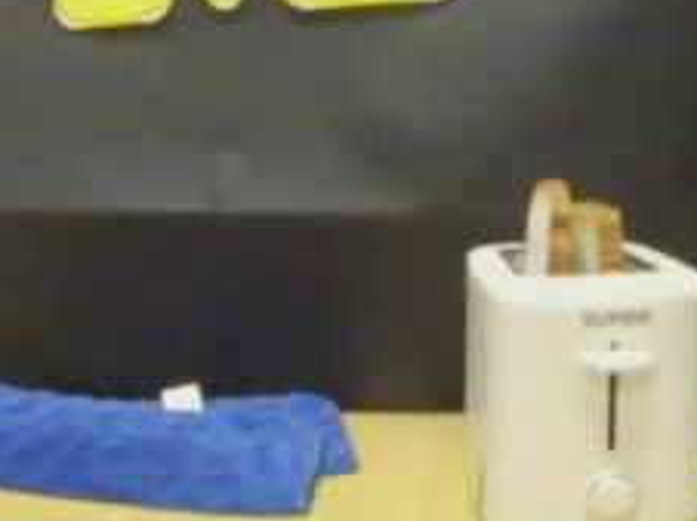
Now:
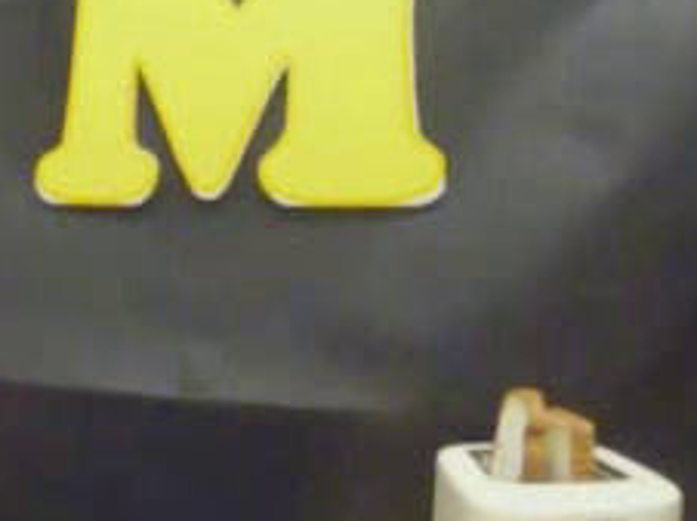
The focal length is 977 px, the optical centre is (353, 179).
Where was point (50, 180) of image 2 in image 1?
[69, 6]
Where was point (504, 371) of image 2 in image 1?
[534, 165]
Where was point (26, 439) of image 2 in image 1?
[62, 270]
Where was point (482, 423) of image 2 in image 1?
[513, 221]
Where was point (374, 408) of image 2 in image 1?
[407, 210]
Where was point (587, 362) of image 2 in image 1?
[620, 153]
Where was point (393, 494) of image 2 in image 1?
[431, 303]
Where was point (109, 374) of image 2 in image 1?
[139, 197]
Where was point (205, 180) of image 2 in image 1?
out of view
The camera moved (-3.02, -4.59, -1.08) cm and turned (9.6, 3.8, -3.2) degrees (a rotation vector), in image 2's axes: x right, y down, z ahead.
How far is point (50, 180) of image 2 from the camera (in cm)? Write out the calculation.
In image 1: (69, 6)
Lens distortion: too large to triangulate
Depth by eye ~ 81.5 cm
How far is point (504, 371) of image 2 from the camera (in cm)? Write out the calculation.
In image 1: (534, 165)
Lens distortion: too large to triangulate
Depth by eye ~ 71.4 cm
